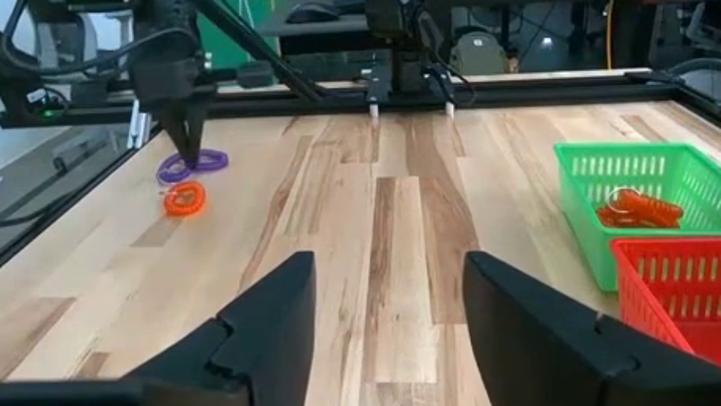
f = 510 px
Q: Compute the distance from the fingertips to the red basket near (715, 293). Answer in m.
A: 0.301 m
